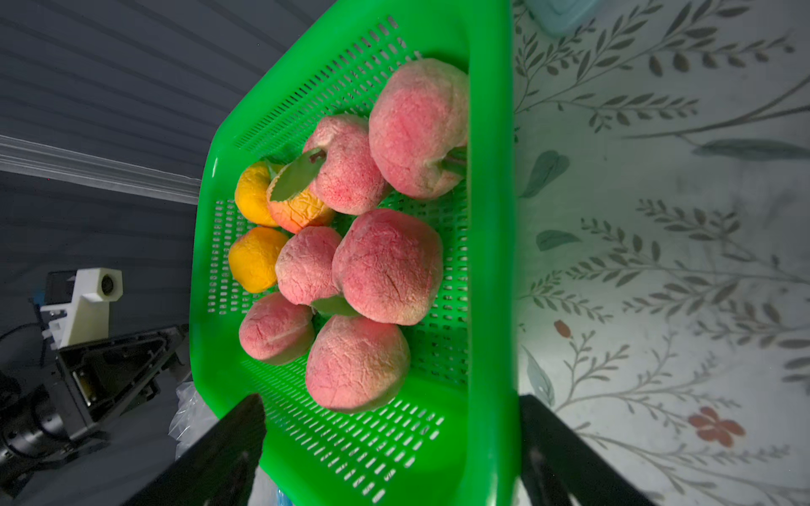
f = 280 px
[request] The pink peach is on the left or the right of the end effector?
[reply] Left.
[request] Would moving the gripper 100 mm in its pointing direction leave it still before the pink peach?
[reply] No.
